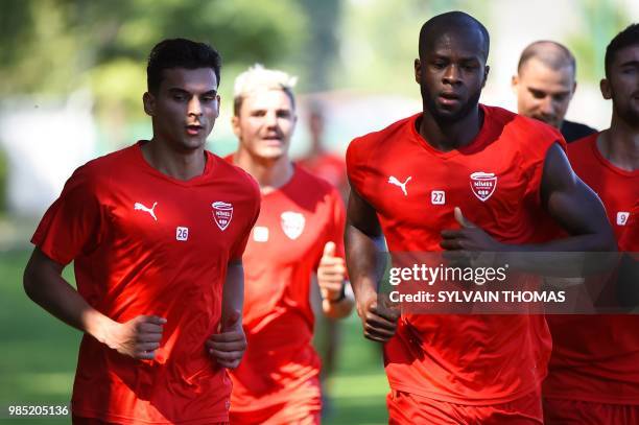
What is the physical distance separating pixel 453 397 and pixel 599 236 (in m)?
0.99

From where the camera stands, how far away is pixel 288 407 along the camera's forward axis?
16.3 metres

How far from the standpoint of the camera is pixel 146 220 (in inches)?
494

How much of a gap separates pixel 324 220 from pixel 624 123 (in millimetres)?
3126

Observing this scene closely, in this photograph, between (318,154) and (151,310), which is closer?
(151,310)

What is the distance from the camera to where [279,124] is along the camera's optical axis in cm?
1728

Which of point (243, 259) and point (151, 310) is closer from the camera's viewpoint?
point (151, 310)

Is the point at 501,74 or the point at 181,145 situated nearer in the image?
the point at 181,145

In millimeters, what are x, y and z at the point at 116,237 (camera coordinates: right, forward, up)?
(-882, 12555, -109)

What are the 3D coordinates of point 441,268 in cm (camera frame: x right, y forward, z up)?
(53, 1270, -25)

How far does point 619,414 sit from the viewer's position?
1414 cm

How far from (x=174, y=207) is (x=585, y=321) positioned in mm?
2477

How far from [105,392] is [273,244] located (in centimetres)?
419

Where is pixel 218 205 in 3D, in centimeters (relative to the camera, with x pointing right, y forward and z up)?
(-46, 1309, 3)

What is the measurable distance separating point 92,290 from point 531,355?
78.2 inches

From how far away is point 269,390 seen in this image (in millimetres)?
16406

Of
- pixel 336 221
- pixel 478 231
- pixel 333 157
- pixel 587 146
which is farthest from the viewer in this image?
pixel 333 157

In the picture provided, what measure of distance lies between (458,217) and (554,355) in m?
2.21

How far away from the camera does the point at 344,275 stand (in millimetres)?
15867

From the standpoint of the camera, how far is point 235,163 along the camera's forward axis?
691 inches

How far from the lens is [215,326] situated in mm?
13023

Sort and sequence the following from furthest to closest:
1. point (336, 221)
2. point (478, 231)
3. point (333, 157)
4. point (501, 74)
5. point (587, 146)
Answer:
point (501, 74), point (333, 157), point (336, 221), point (587, 146), point (478, 231)

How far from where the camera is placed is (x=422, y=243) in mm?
12836
